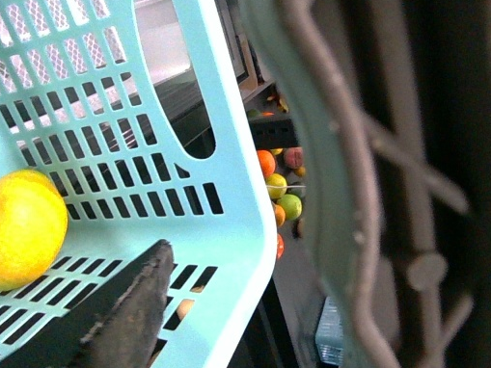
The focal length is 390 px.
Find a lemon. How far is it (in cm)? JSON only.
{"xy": [13, 229], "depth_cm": 24.5}
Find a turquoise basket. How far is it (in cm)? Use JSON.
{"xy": [104, 131], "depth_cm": 26.0}
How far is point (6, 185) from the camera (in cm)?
25.5
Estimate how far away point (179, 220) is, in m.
0.277
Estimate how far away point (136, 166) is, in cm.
27.0
